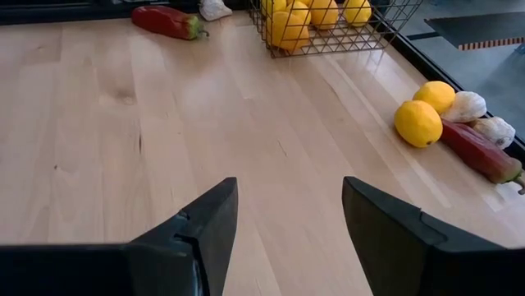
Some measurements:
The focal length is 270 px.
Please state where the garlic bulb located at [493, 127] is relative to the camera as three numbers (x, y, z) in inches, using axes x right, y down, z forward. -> (12.4, -1.0, 14.0)
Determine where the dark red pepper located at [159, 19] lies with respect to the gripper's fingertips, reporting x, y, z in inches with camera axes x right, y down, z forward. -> (-7.0, -9.0, 12.8)
